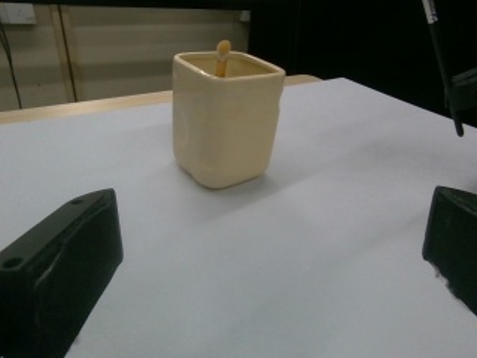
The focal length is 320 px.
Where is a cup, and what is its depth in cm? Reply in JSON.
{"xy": [225, 108], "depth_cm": 25.9}
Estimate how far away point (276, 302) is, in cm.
21.6
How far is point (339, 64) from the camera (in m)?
1.34
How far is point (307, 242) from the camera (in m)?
0.27
